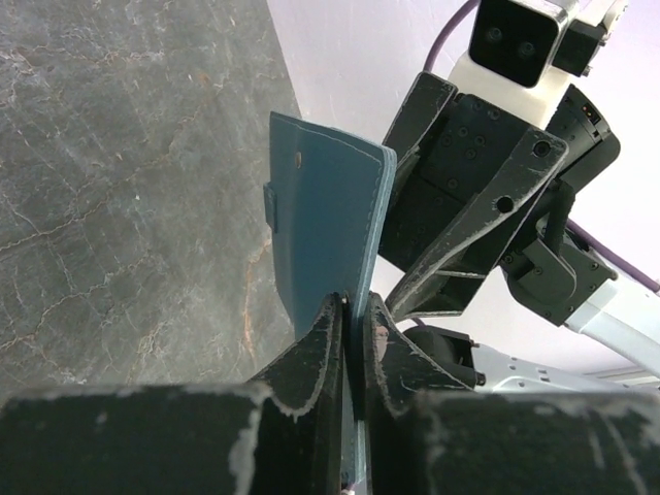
Tell me if the spot at pixel (413, 195) is nearer to the camera than 4 in. (yes/no)
=> no
Tell me the depth offset from the spot at pixel (476, 243) to the spot at pixel (622, 134). In inches, please.
=> 13.3
Determine whether the spot at pixel (253, 308) is located at a distance greater than 25 in from the camera. (yes/no)
=> no
How far away does the spot at pixel (328, 176) sit from the point where this was shot? In inches, please.
=> 5.7
Using depth, how far is the spot at pixel (622, 134) from the spot at pixel (58, 48)? In inches, please.
=> 24.5
depth of the spot at pixel (131, 318)
In inches, please.
=> 9.3
Tell me how far it is between the spot at pixel (253, 308) and the spot at pixel (131, 318). In inches, please.
=> 5.3
Estimate depth: the spot at pixel (58, 48). In inches, please.
=> 9.0
